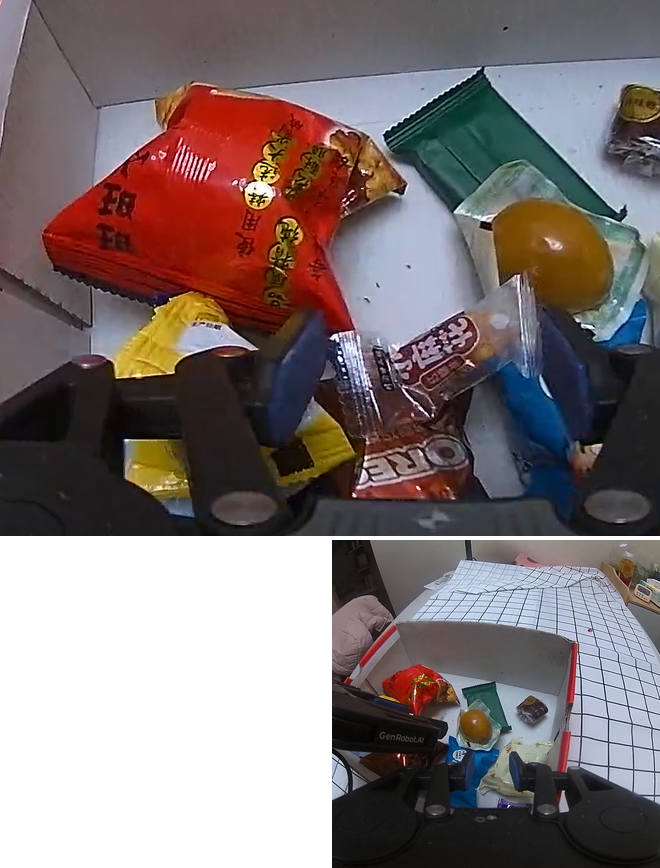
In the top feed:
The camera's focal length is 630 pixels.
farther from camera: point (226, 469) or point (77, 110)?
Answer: point (77, 110)
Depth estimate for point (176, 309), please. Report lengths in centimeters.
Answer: 16.9
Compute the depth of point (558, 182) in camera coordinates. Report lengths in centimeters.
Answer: 23.7
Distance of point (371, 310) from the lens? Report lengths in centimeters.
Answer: 23.8
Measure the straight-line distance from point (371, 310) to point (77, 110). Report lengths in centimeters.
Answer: 14.5
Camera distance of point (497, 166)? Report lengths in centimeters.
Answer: 23.9
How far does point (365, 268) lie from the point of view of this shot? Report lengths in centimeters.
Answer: 24.3
